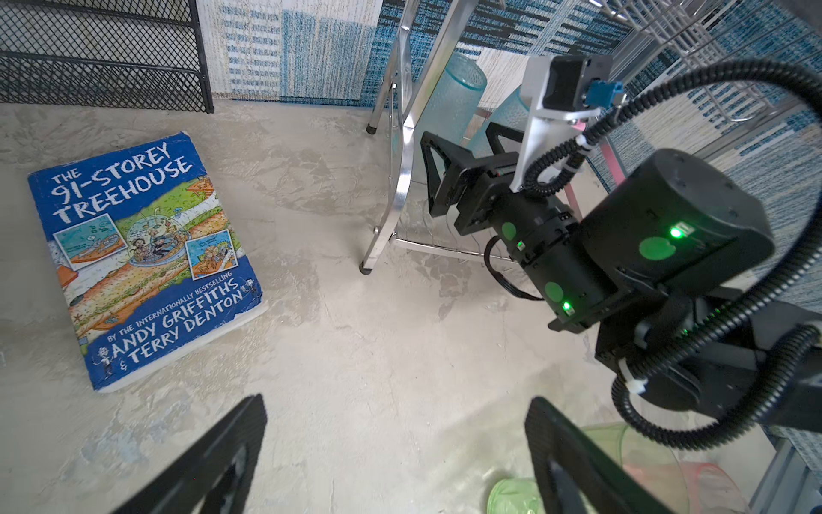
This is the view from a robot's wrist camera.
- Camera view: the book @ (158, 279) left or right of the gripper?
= left
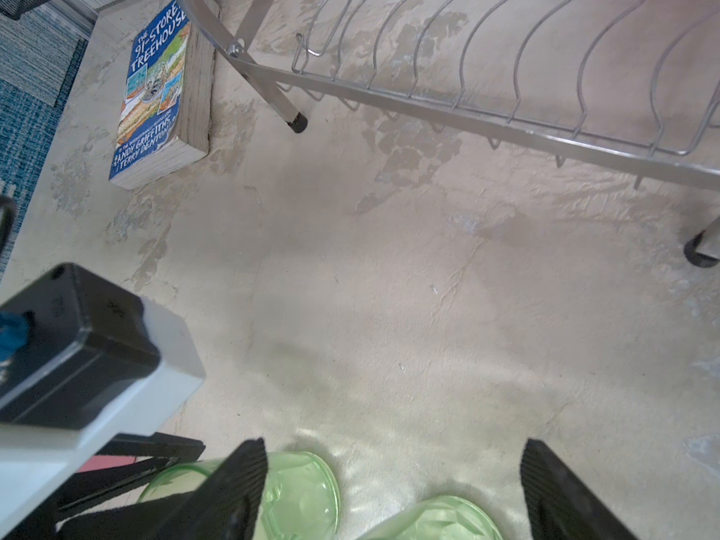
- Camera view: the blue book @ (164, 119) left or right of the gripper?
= left
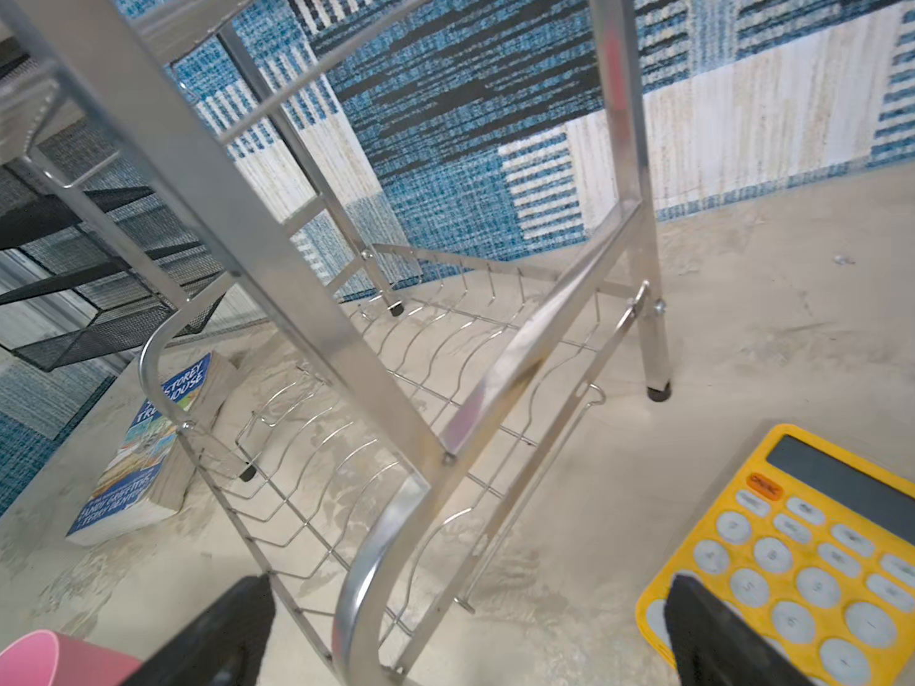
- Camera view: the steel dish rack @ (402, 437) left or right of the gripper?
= left
